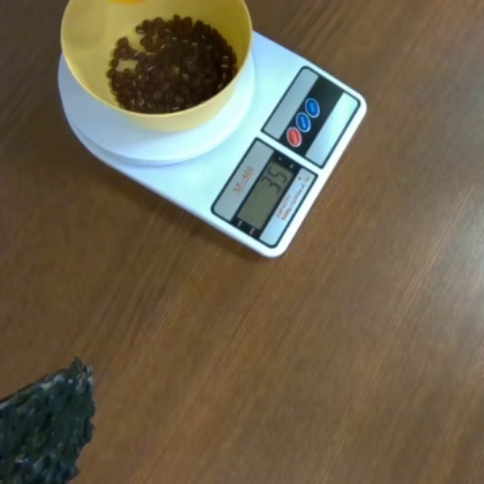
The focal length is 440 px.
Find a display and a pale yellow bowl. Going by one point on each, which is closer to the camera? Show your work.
Display: at (276, 179), depth: about 33.0 cm
Pale yellow bowl: at (100, 20), depth: about 29.8 cm
Compare the depths: 29.8 < 33.0
Answer: pale yellow bowl
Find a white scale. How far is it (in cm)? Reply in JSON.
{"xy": [261, 155], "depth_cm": 33.1}
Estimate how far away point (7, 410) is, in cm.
7.2
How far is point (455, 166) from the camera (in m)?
0.36
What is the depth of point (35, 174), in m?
0.34
